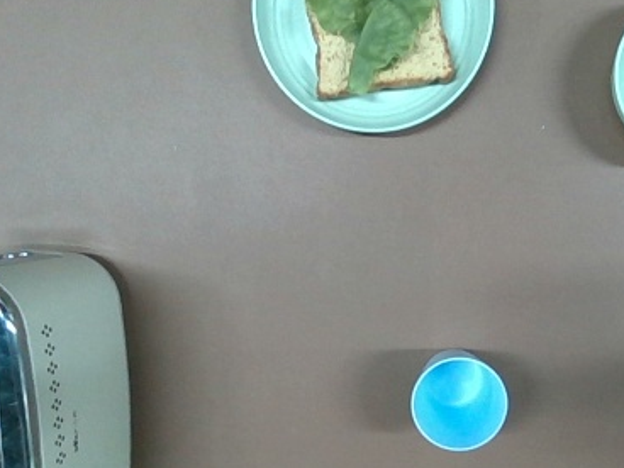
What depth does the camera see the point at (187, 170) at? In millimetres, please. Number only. 612
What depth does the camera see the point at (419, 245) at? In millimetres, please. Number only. 587
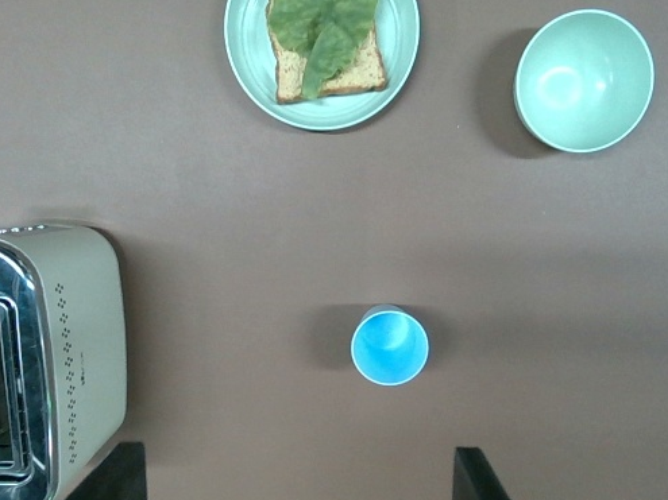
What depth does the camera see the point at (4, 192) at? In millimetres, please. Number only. 590
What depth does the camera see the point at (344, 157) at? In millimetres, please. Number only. 583
